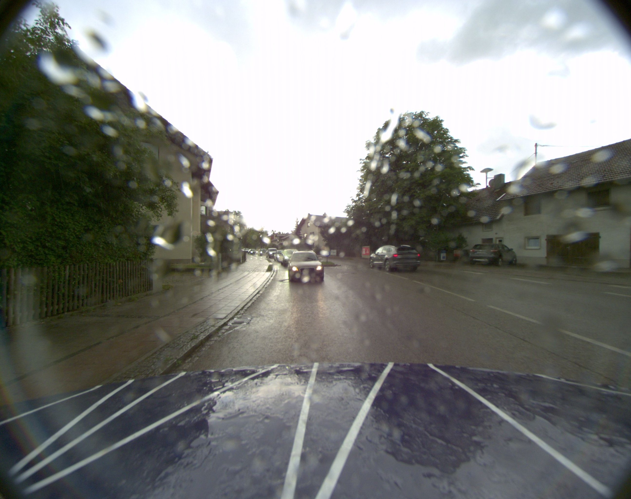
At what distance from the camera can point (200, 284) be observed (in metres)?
10.0

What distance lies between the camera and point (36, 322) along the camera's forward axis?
13.6 feet

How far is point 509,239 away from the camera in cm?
1827

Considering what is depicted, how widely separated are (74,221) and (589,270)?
2345 cm

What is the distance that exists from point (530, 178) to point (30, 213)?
92.8 feet

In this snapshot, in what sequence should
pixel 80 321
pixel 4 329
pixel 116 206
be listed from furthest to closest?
1. pixel 116 206
2. pixel 80 321
3. pixel 4 329

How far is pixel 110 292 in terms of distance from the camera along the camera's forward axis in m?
5.68

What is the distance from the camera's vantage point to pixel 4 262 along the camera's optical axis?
12.5 ft

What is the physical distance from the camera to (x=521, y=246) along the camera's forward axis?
17.5 meters

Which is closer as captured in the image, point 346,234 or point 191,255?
point 191,255

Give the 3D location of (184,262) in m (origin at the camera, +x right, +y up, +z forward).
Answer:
(-9.79, -0.80, 16.37)

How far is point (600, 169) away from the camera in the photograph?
14683mm

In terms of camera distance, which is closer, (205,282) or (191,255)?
(205,282)

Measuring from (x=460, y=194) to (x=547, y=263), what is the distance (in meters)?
8.29

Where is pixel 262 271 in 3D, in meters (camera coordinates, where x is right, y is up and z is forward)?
(-3.80, -1.37, 15.44)

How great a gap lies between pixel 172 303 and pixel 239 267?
1147cm

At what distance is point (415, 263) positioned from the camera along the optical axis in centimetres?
1181

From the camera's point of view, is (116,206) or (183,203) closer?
(116,206)

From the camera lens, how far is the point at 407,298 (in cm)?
701

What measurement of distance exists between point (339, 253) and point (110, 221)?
32174 millimetres

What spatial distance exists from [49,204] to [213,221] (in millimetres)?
45052

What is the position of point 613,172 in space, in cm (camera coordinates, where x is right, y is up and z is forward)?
(1820, 485, 1359)

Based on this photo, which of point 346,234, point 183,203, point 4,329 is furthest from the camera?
point 346,234
